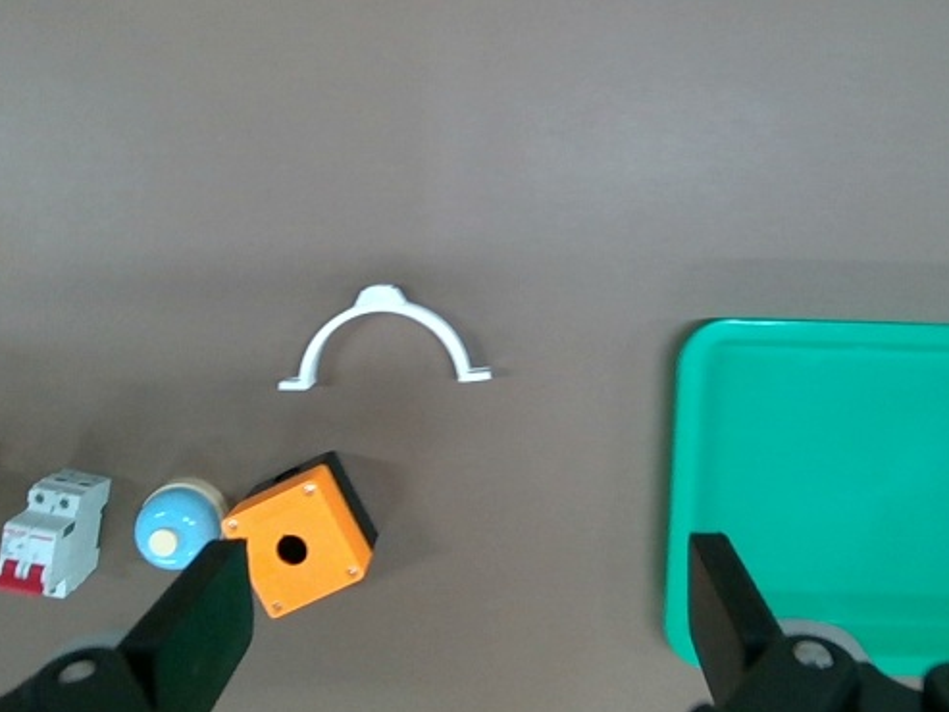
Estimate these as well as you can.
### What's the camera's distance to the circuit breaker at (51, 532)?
19.6 in

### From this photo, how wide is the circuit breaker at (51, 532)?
2.7 in

